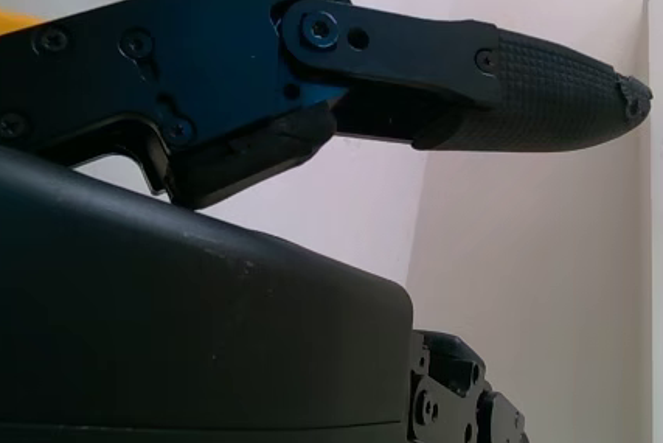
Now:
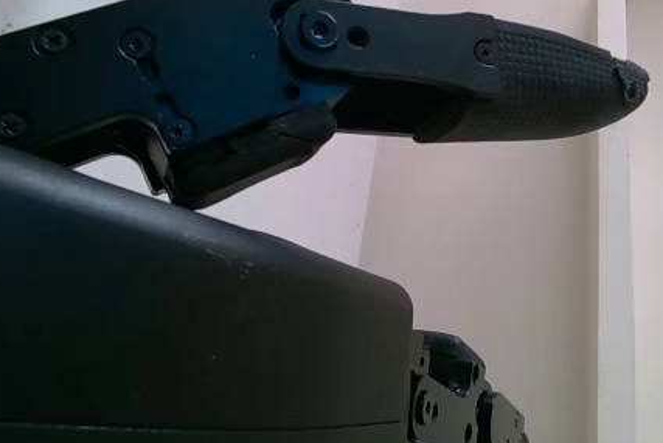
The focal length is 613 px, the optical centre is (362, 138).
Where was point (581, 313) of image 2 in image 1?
[631, 331]
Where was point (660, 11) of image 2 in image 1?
out of view
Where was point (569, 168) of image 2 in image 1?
[618, 185]
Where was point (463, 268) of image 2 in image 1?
[510, 282]
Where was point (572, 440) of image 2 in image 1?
out of view
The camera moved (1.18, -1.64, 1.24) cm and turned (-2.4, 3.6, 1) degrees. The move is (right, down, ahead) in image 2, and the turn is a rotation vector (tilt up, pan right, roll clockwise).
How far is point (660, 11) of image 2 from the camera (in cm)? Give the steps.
Same point in image 1: out of view, so can't triangulate
Depth by eye ≈ 85.2 cm
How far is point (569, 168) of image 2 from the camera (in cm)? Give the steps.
Same point in image 1: (618, 185)
Lens distortion: small
With the camera's turn undone = (618, 185) rotated by (2.4, -3.6, -1) degrees = (574, 154)
Shift in y = 154 - 168 = -14 px
Pixels from centre = 154 - 138 = 16 px
Depth = (focal length × move down - pixels from centre × move ahead) / shift = (613 × (-1.64) - 16 × 1.24) / (-14) = (-1005.32 - 19.84) / (-14) = -1025.16 / (-14) = 73.2 cm
